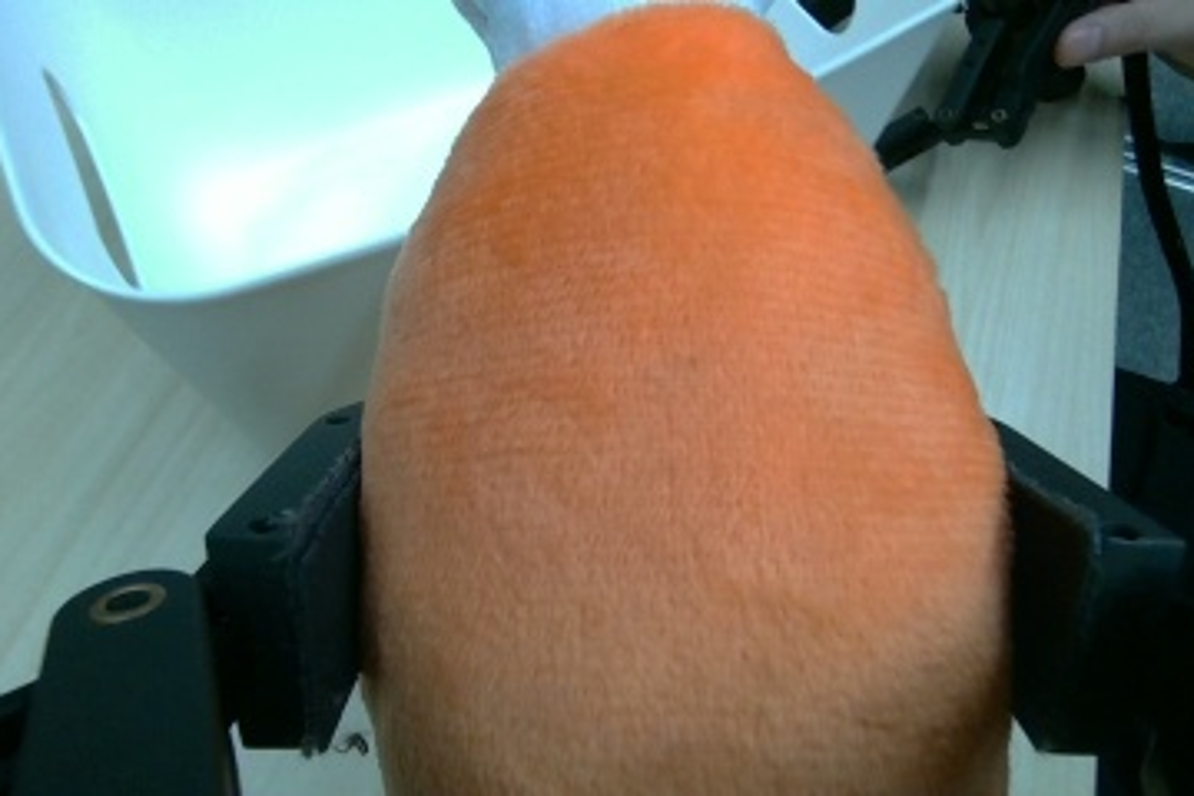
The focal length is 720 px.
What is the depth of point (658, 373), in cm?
6.6
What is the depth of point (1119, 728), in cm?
6.9
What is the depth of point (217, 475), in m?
0.275
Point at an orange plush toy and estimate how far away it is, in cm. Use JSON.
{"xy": [681, 456], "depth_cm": 6.4}
